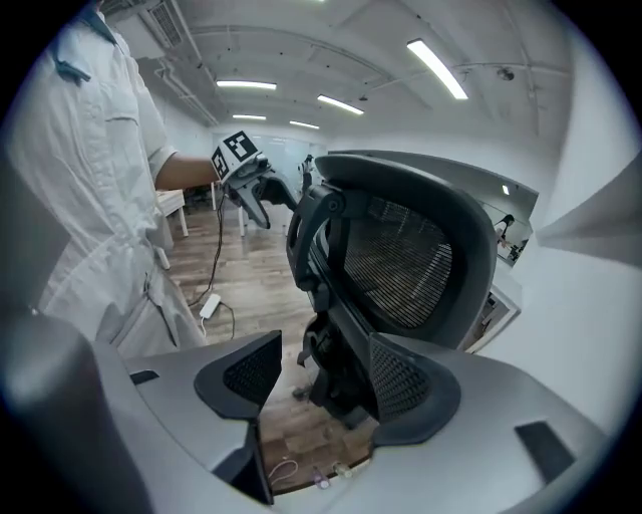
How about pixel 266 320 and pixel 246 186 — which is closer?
pixel 246 186

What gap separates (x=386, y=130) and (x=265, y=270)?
16.543 feet

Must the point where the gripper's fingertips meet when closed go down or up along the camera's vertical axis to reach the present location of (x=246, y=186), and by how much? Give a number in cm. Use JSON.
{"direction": "up", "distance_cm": 18.9}

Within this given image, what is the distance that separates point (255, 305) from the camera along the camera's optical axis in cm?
123.2

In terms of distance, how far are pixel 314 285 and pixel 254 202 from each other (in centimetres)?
19.5

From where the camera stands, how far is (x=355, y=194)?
16.0 cm

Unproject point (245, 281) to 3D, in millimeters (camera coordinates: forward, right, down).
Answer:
(1445, -784, 268)

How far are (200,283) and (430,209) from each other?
69.73 inches

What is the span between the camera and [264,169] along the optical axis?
0.28 meters

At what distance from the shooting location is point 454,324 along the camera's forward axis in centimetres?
11.5

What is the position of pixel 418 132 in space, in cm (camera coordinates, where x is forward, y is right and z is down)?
(283.2, 248.3, -316.2)

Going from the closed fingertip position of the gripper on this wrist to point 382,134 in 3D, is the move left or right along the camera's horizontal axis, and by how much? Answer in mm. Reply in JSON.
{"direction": "right", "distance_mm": 1858}

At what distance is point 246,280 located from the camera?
1461 mm

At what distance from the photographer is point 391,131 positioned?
342.8 cm

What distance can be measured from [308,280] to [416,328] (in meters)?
0.14

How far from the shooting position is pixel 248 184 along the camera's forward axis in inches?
10.48

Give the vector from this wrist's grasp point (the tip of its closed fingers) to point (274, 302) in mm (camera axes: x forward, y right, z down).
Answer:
(1197, -422, 375)

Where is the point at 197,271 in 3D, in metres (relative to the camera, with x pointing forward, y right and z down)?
(1.375, -1.360, 0.176)

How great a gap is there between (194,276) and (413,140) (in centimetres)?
524.6

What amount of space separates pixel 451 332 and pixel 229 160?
0.41 metres

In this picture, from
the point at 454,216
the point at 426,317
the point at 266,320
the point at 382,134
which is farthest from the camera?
the point at 382,134

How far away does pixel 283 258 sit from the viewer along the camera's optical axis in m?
1.92

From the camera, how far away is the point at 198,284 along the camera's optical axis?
4.089 ft

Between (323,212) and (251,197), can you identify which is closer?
(323,212)

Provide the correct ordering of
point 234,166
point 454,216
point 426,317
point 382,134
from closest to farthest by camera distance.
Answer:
point 454,216 < point 426,317 < point 234,166 < point 382,134

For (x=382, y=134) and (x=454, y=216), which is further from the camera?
(x=382, y=134)

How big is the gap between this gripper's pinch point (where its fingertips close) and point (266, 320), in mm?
1223
